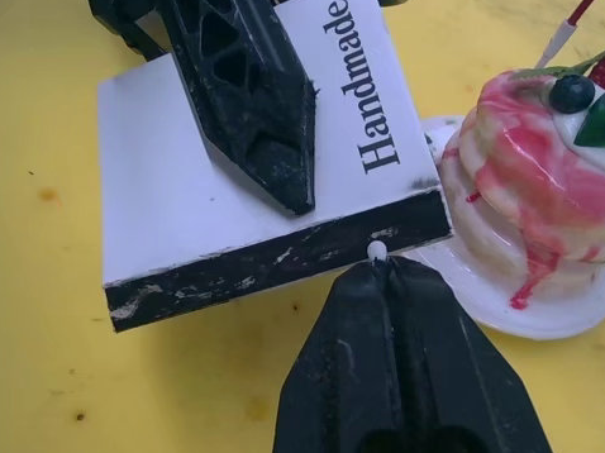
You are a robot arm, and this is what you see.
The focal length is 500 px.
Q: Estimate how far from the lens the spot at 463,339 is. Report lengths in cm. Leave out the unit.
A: 7
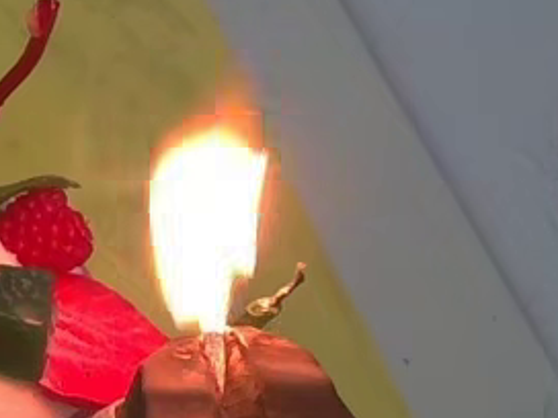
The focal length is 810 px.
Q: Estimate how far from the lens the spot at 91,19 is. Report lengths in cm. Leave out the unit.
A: 39
